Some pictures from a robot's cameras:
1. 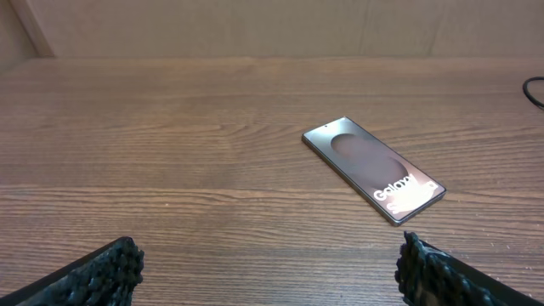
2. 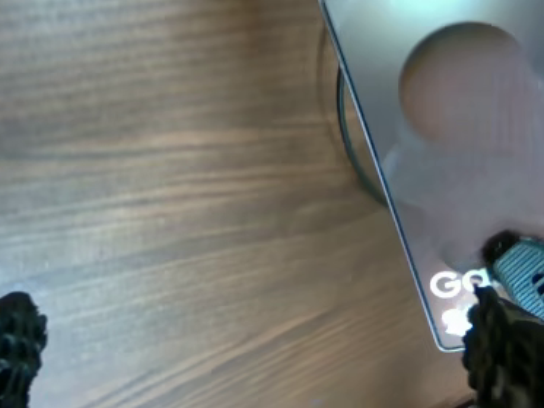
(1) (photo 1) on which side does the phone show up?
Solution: right
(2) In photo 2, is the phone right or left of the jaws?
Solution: right
